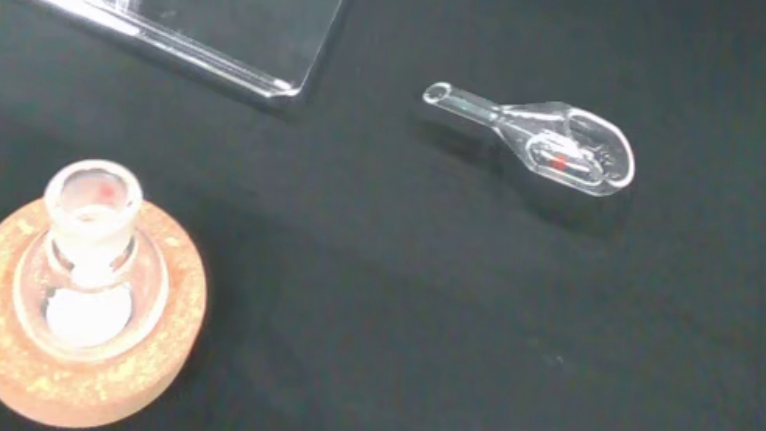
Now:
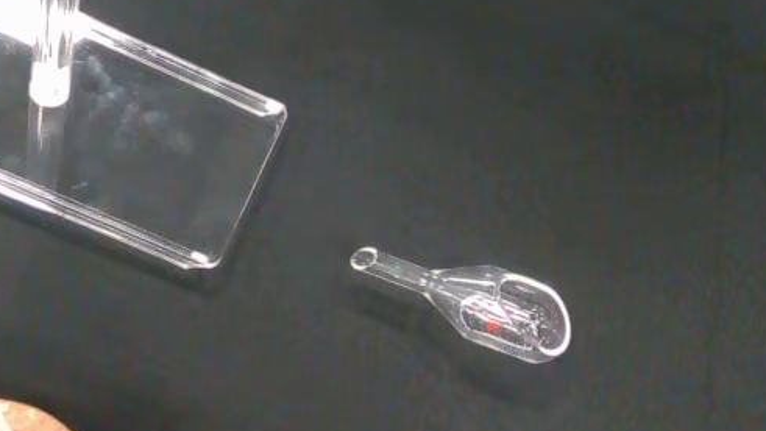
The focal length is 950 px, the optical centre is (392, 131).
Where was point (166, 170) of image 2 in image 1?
[246, 6]
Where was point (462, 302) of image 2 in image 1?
[530, 138]
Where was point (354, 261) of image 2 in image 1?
[427, 95]
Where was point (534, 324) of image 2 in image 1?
[598, 161]
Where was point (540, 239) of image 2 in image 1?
[603, 87]
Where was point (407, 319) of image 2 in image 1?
[477, 152]
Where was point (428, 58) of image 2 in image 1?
out of view
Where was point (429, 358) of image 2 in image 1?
[499, 187]
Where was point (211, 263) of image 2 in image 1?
[293, 90]
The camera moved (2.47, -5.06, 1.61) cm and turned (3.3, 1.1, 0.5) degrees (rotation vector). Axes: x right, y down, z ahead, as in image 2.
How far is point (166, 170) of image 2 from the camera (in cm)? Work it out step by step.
In image 1: (246, 6)
Lens distortion: small
Without the rotation = (246, 6) rotated by (-3.3, -1.1, -0.5) degrees = (227, 62)
Parallax in y = 62 - 170 = -108 px
Pixels from centre = 62 - 131 = -69 px
Depth = (focal length * move down - pixels from centre * move ahead) / parallax = (950 * (-5.06) - (-69) * 1.61) / (-108) = (-4807 - (-111.09)) / (-108) = -4695.91 / (-108) = 43.5 cm
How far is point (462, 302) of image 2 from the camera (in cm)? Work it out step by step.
In image 1: (530, 138)
Lens distortion: small
Without the rotation = (530, 138) rotated by (-3.3, -1.1, -0.5) degrees = (512, 192)
Parallax in y = 192 - 302 = -110 px
Pixels from centre = 192 - 131 = 61 px
Depth = (focal length * move down - pixels from centre * move ahead) / parallax = (950 * (-5.06) - 61 * 1.61) / (-110) = (-4807 - 98.21) / (-110) = -4905.21 / (-110) = 44.6 cm
